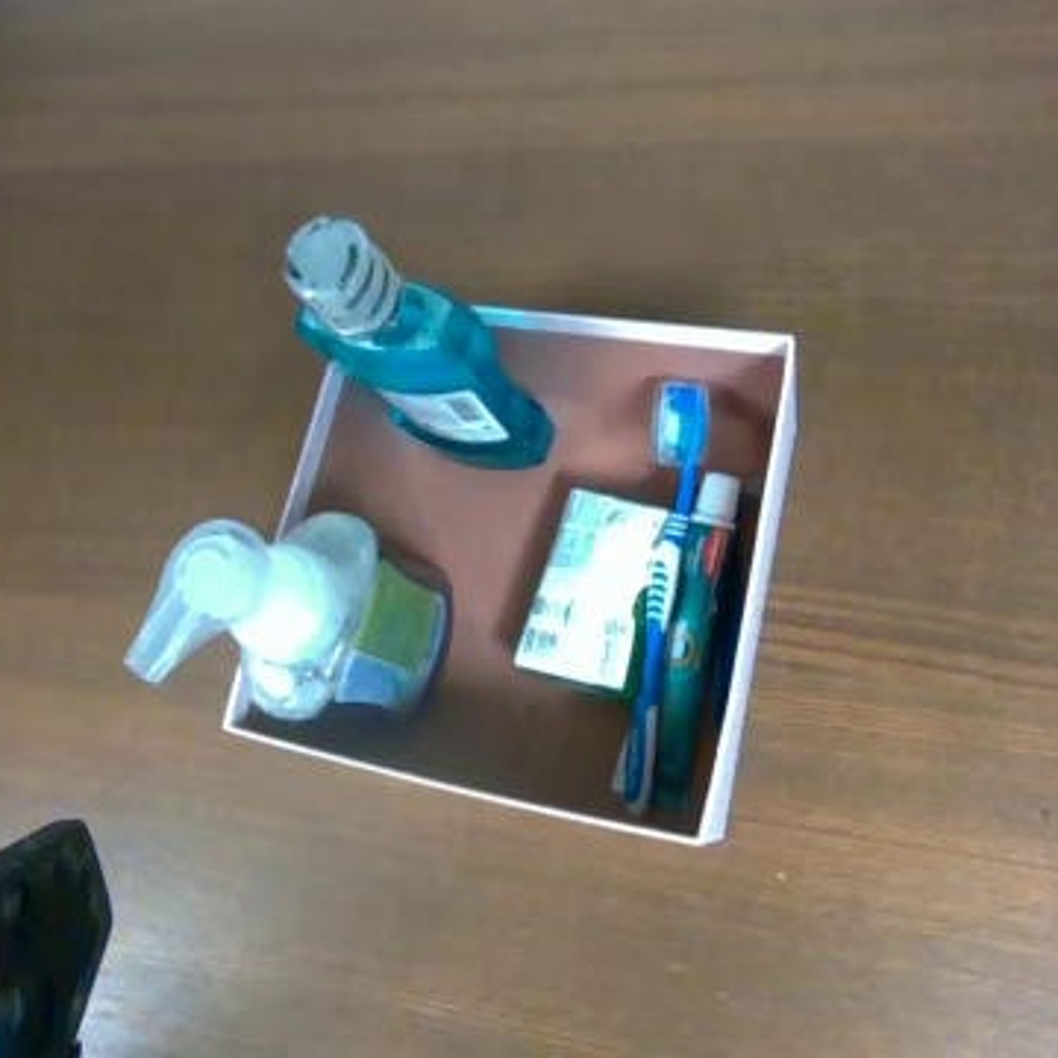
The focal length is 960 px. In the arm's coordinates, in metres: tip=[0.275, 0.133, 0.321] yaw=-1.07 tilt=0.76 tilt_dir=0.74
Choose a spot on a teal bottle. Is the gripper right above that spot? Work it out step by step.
Teal bottle: at (404, 336)
Where the gripper would land: (742, 841)
Offset right in the picture ~ -0.107 m
Offset up in the picture ~ 0.178 m
Picture right, in the arm's axes = (cos(yaw), sin(yaw)) = (cos(-1.07), sin(-1.07)) = (0.480, -0.877)
Picture up, in the arm's axes = (-sin(yaw), cos(yaw)) = (0.877, 0.480)
Move = offset right * picture right + offset up * picture up = -0.107 * (0.480, -0.877) + 0.178 * (0.877, 0.480) = (0.105, 0.179) m
Target = tip + move = (0.275, 0.133) + (0.105, 0.179) = (0.380, 0.312) m
Distance to move = sqrt(0.105**2 + 0.179**2) = 0.208 m
Lined up (within 0.02 m)? 0.208 >= 0.02, so no
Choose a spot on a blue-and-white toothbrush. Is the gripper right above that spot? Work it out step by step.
Blue-and-white toothbrush: at (683, 395)
Where the gripper would land: (742, 841)
Offset right in the picture ~ -0.012 m
Offset up in the picture ~ 0.183 m
Picture right, in the arm's axes = (cos(yaw), sin(yaw)) = (cos(-1.07), sin(-1.07)) = (0.480, -0.877)
Picture up, in the arm's axes = (-sin(yaw), cos(yaw)) = (0.877, 0.480)
Move = offset right * picture right + offset up * picture up = -0.012 * (0.480, -0.877) + 0.183 * (0.877, 0.480) = (0.155, 0.098) m
Target = tip + move = (0.275, 0.133) + (0.155, 0.098) = (0.430, 0.231) m
Distance to move = sqrt(0.155**2 + 0.098**2) = 0.183 m
Lined up (within 0.02 m)? 0.183 >= 0.02, so no
